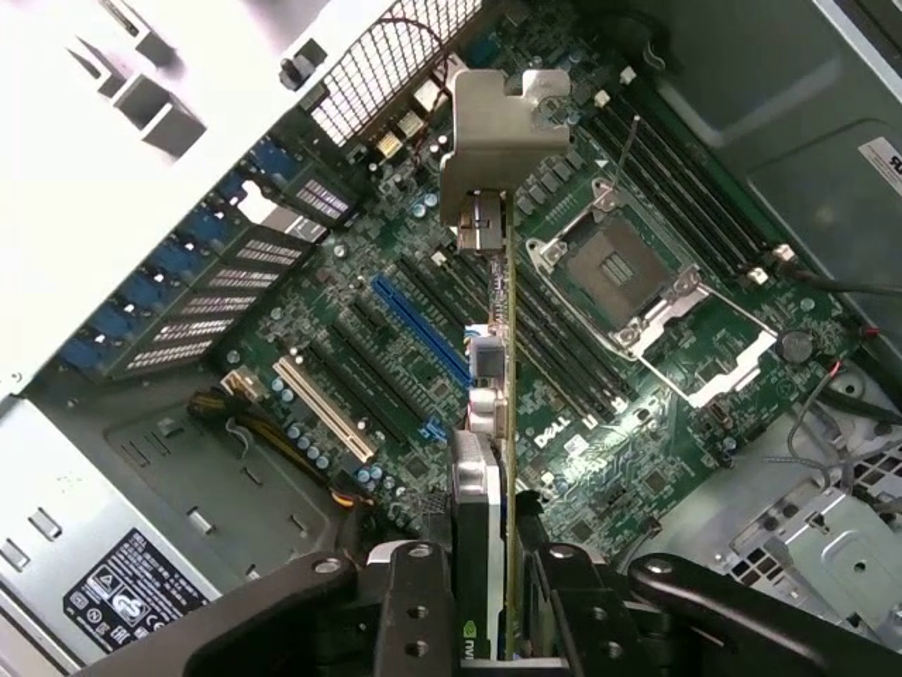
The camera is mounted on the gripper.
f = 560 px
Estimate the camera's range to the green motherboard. 36.1cm
